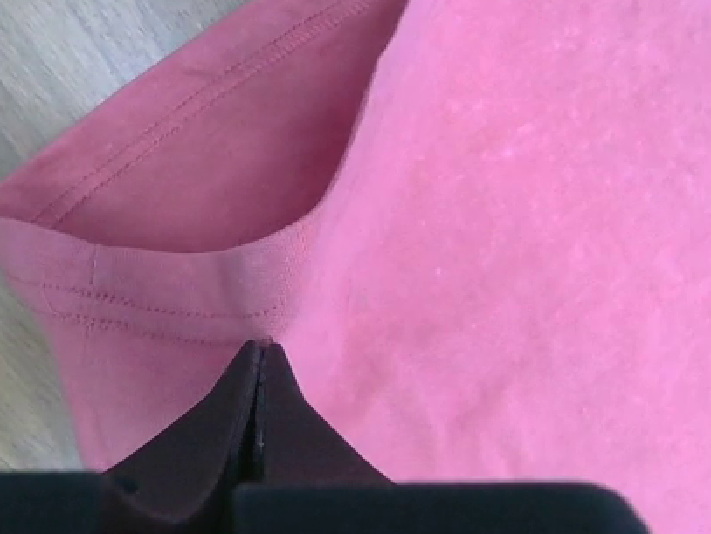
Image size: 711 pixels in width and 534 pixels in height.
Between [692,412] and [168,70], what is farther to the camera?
[692,412]

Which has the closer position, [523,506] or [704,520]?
[523,506]

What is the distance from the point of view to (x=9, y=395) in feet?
0.632

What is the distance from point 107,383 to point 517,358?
0.482 ft

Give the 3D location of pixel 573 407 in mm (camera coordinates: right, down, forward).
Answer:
(84, 55, 273)

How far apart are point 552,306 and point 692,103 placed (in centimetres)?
9.3

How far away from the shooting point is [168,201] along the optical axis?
0.658 feet

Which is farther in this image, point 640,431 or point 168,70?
point 640,431

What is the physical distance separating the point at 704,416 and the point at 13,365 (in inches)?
10.68

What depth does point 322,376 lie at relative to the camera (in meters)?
0.227

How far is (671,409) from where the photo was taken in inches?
11.49

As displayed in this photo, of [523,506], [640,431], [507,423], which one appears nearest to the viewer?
[523,506]

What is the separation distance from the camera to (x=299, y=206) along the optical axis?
0.703ft

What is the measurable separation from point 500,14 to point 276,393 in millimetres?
172

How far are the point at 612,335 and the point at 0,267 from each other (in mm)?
219

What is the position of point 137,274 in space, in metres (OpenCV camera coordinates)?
(-0.062, 0.002, 0.189)

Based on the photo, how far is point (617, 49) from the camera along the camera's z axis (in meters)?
0.253

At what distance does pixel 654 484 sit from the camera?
0.296 metres

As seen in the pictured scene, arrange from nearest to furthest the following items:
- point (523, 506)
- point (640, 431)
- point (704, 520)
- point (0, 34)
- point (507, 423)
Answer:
point (523, 506) → point (0, 34) → point (507, 423) → point (640, 431) → point (704, 520)

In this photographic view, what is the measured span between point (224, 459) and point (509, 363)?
189 millimetres

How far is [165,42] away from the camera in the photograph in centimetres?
19.4

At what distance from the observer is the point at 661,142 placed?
0.876ft

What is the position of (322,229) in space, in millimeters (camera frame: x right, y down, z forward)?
(-11, -11, 210)
